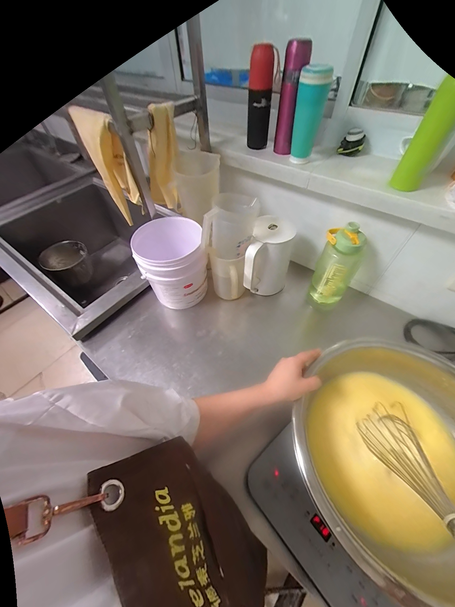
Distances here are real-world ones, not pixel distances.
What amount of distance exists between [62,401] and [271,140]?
35.03 inches

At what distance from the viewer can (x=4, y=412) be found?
0.623 feet

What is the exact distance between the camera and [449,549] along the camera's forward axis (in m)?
0.360

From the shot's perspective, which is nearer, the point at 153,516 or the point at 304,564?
the point at 153,516

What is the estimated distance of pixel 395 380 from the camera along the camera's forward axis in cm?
52.2

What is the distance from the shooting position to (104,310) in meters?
0.730

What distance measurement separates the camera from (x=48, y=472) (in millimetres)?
184

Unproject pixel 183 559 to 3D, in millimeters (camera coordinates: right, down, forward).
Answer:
(-38, 223, 196)

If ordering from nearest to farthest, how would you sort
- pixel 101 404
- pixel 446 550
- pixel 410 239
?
pixel 101 404
pixel 446 550
pixel 410 239

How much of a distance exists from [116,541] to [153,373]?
0.501m

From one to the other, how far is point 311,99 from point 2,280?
2.374 metres

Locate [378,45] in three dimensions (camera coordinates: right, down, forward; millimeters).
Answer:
(388, -663, 577)

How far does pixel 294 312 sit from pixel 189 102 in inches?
31.24

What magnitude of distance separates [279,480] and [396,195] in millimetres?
720

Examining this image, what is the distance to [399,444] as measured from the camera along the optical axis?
442mm

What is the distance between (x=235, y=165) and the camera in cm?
78.4

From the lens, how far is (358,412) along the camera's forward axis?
0.490 meters

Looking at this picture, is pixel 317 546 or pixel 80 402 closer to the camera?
pixel 80 402

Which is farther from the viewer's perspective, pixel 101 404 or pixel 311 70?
pixel 311 70

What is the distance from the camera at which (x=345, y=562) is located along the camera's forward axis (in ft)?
1.273

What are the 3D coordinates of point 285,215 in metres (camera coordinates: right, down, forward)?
(0.212, -0.321, 0.815)

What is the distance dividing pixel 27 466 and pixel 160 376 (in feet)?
1.570

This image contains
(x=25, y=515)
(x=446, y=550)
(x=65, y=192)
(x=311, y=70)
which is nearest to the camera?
(x=25, y=515)
